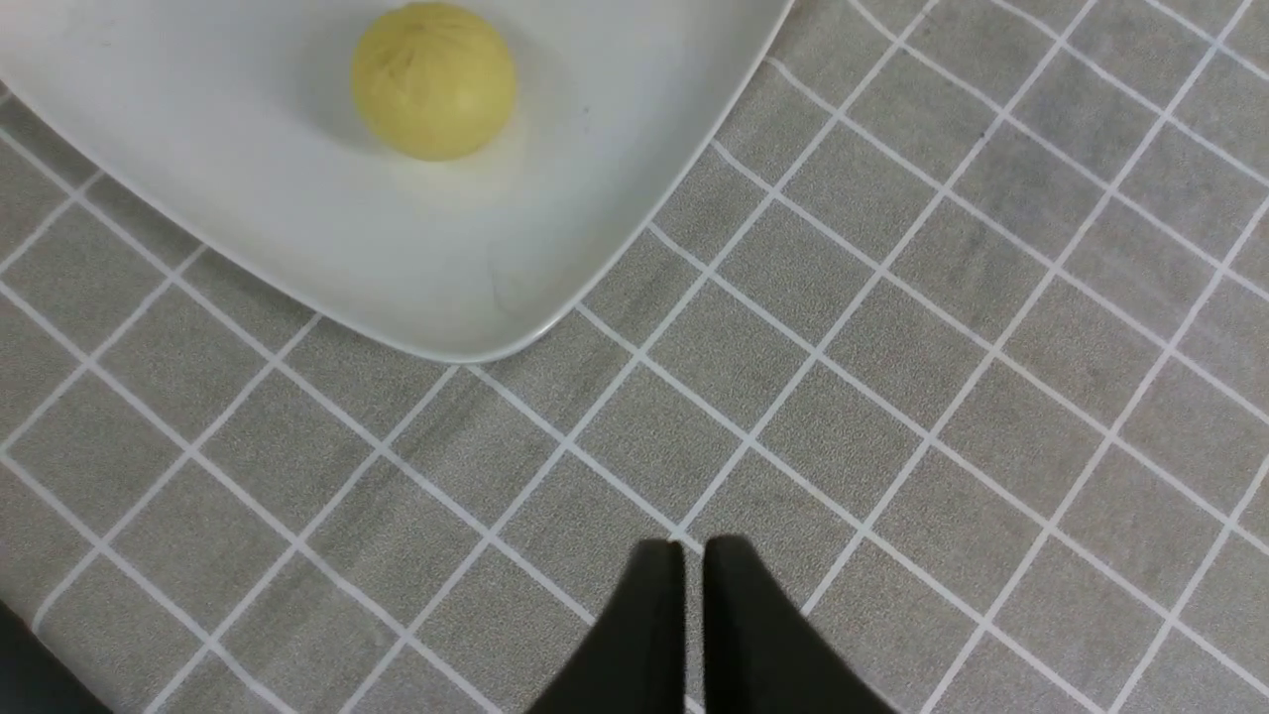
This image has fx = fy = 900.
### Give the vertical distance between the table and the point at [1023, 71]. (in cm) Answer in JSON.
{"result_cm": 0.0}

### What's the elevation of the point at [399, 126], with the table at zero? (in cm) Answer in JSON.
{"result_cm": 3.4}

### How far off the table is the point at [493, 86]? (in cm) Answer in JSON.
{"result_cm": 3.5}

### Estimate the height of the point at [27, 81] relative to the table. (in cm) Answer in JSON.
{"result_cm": 2.1}

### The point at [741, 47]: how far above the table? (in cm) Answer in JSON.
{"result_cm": 1.7}

